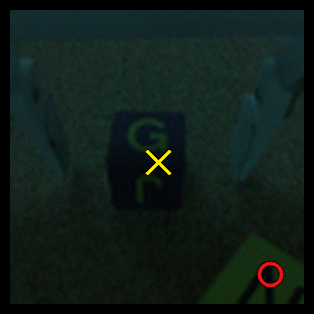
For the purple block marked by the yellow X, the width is 3 centimeters.
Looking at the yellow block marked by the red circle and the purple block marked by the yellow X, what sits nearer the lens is the yellow block.
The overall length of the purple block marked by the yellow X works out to 4 centimeters.
